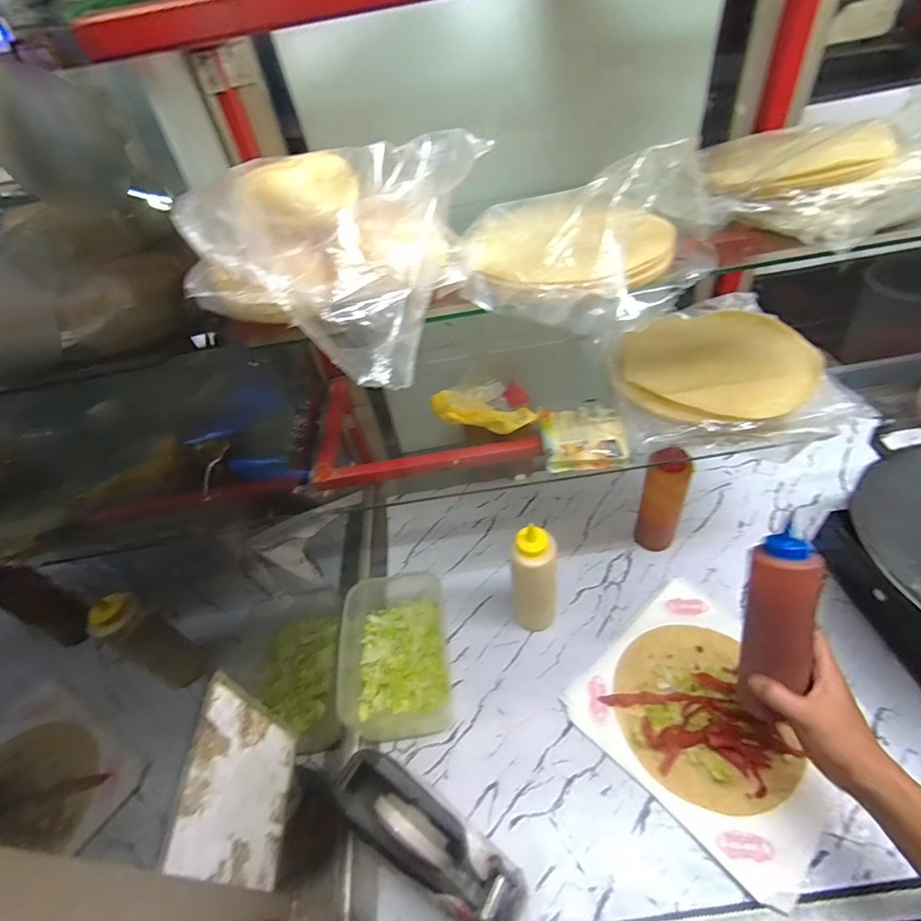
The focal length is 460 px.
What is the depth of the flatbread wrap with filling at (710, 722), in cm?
55.8
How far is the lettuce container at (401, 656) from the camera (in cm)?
63.8
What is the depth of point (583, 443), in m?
0.536
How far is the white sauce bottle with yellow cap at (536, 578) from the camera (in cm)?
61.3
